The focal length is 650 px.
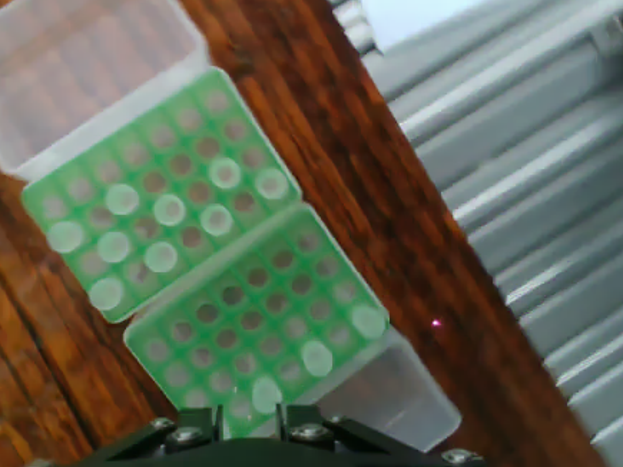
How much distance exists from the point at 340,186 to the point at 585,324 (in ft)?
0.66

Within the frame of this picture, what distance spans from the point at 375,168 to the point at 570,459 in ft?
0.82

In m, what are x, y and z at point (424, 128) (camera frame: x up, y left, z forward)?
(0.075, -0.080, 0.466)

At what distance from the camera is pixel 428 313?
46.7 centimetres

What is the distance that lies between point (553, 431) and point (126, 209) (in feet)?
1.14

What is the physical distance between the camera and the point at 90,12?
0.44 meters

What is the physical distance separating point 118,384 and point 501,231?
0.29 m

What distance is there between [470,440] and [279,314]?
9.15 inches

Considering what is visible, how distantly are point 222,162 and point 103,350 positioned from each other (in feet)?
0.69

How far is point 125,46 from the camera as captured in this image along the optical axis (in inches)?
17.40

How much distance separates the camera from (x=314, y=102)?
0.46 m

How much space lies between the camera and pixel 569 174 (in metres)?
0.48

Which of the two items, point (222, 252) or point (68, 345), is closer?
point (222, 252)

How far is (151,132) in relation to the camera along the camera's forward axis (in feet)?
0.99

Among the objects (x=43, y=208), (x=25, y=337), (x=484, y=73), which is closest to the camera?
(x=43, y=208)

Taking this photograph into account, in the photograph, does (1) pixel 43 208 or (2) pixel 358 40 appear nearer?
(1) pixel 43 208

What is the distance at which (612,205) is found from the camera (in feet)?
1.58

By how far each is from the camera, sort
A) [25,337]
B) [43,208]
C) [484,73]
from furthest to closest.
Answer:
[484,73] > [25,337] > [43,208]

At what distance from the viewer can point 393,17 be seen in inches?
18.25

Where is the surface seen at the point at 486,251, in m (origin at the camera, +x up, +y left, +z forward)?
(-0.013, -0.124, 0.473)

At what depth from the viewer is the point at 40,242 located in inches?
17.38

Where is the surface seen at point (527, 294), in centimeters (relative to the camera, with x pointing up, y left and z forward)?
(-4.4, -15.4, 47.7)

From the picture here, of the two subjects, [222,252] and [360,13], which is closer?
[222,252]
